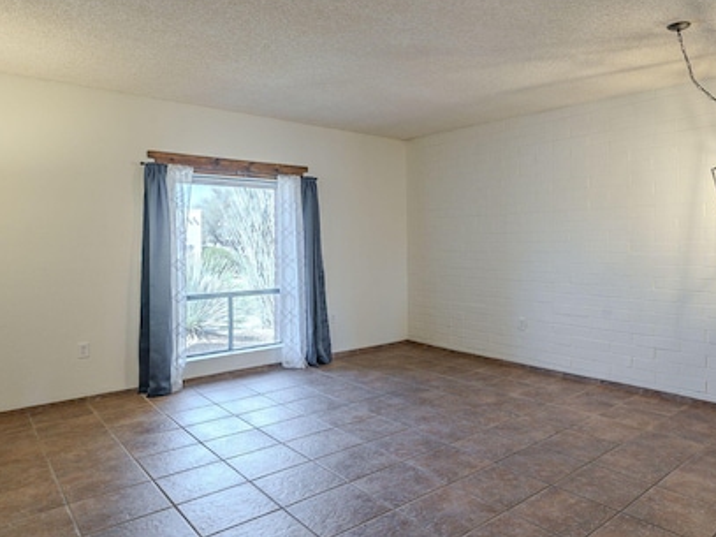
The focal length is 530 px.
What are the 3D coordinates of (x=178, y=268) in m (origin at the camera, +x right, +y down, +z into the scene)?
(-1.54, -0.01, 4.91)

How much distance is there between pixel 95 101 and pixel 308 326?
9.06ft

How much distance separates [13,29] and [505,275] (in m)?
4.35

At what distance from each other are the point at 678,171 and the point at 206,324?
4422 millimetres

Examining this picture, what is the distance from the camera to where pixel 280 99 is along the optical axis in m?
4.71

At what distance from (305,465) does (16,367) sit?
2581mm

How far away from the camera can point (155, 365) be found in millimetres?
4786

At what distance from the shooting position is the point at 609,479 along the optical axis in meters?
2.77

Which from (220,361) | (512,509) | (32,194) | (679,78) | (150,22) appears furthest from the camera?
(220,361)

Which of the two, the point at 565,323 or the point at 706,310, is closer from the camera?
the point at 706,310

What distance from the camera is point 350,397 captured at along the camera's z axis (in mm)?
4483

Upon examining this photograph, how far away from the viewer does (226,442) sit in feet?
11.9

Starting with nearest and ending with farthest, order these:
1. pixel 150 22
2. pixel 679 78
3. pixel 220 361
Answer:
1. pixel 150 22
2. pixel 679 78
3. pixel 220 361

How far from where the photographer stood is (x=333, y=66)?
376cm

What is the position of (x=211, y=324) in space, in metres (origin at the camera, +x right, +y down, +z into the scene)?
(-1.36, 0.53, 5.35)

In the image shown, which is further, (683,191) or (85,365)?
(85,365)

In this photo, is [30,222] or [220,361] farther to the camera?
[220,361]

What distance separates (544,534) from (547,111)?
150 inches

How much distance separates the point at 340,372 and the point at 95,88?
3254 mm

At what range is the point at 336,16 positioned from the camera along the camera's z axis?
292 centimetres

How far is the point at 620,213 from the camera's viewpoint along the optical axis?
4309 millimetres

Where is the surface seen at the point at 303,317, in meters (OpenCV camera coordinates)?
(-0.52, 0.50, 5.59)

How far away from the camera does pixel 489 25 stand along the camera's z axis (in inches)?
115
